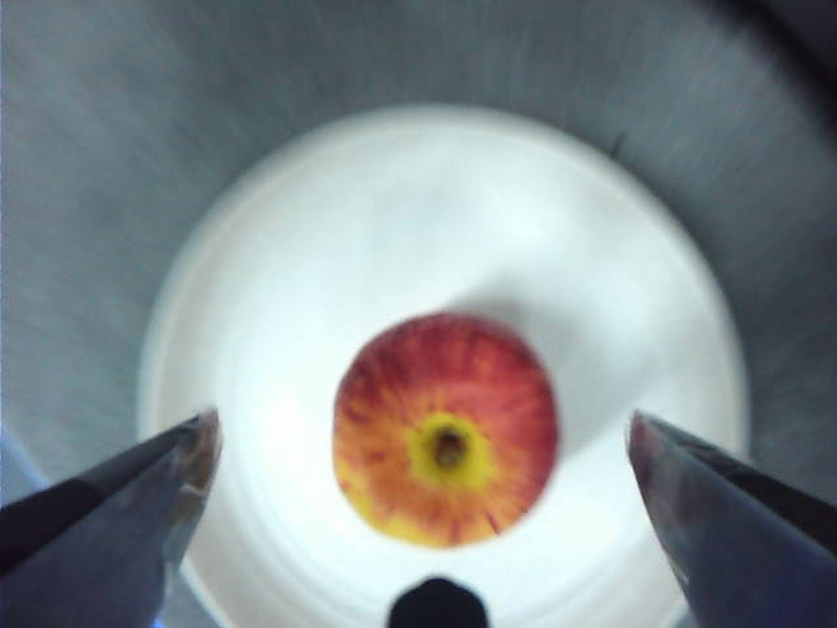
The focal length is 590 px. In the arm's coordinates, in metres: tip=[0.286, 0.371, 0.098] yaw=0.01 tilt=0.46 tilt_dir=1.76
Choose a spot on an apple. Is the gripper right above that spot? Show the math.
Apple: at (446, 415)
Going straight down, the gripper lands at: (433, 418)
Gap right in the picture ≈ 0.003 m
Gap up in the picture ≈ 0.001 m
Picture right, in the arm's axes = (cos(yaw), sin(yaw)) = (cos(0.01), sin(0.01)) = (1.000, 0.010)
Picture up, in the arm's axes = (-sin(yaw), cos(yaw)) = (-0.010, 1.000)
Move = gap right · picture right + gap up · picture up = 0.003 · (1.000, 0.010) + 0.001 · (-0.010, 1.000) = (0.003, 0.001) m
Target = tip + move = (0.286, 0.371) + (0.003, 0.001) = (0.289, 0.372) m
Distance to move = √(0.003² + 0.001²) = 0.003 m
Lined up (within 0.02 m)? 0.003 < 0.02, so yes
